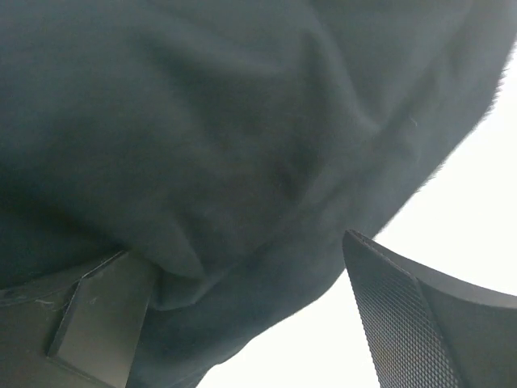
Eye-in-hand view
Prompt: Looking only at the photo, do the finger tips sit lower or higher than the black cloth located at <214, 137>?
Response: The finger tips are lower in the photo.

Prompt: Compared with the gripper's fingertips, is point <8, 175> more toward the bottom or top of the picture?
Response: Point <8, 175> is nearer the top of the picture than the gripper's fingertips.

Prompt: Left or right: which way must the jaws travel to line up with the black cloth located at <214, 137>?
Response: The black cloth located at <214, 137>? left.

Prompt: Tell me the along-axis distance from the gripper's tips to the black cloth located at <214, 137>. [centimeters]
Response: Around 0.9 centimeters forward.

